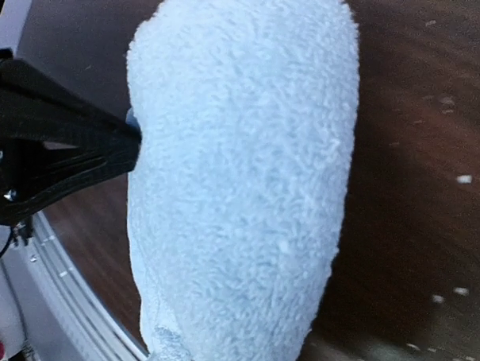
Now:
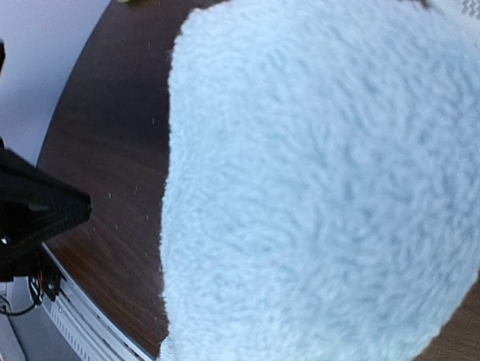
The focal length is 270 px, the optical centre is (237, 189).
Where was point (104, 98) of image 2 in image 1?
out of view
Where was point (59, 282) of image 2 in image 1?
[31, 219]
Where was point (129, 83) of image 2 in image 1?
out of view
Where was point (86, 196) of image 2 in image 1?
moved
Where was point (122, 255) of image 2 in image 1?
[102, 182]
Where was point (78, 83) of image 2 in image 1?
out of view
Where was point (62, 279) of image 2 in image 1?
[34, 216]
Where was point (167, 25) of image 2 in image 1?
out of view
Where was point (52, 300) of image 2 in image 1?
[25, 243]
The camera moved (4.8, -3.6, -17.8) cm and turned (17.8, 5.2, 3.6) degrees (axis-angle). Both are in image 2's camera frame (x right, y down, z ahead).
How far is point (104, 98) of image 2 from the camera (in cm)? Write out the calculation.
In image 1: out of view, so can't triangulate
Depth ≈ 40.4 cm
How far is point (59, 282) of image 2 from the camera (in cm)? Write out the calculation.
In image 1: (31, 219)
Lens distortion: too large to triangulate
Depth ≈ 39.5 cm
